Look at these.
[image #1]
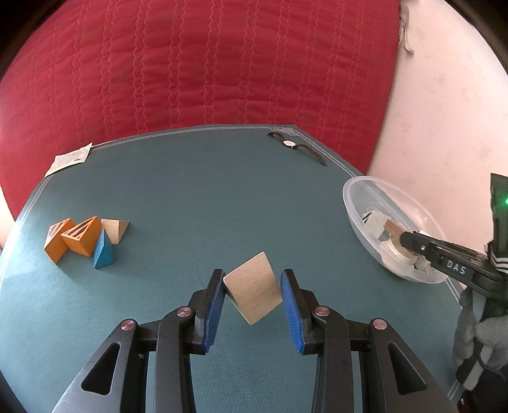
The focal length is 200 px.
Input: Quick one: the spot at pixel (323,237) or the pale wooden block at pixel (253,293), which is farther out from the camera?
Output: the spot at pixel (323,237)
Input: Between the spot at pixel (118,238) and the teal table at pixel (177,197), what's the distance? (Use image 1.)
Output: 10.4 centimeters
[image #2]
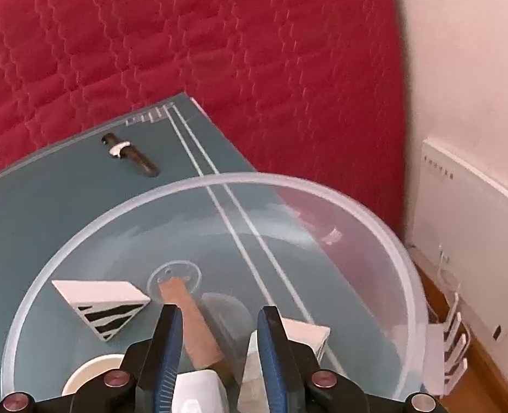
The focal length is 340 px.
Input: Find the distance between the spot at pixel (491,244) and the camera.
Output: 59.8 centimeters
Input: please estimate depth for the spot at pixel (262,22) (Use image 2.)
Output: 55.0 centimeters
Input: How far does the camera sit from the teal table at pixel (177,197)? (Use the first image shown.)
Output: 26.2 centimeters
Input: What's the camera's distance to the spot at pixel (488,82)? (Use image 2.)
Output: 49.0 centimeters
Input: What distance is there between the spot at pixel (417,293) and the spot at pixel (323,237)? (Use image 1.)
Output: 16.1 centimeters
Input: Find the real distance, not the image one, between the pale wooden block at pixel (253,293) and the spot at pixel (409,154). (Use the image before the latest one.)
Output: 93.1 centimeters
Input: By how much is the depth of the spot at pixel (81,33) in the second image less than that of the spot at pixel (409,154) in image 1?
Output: 16.9 centimeters
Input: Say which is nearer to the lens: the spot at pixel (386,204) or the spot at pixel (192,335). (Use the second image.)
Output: the spot at pixel (192,335)
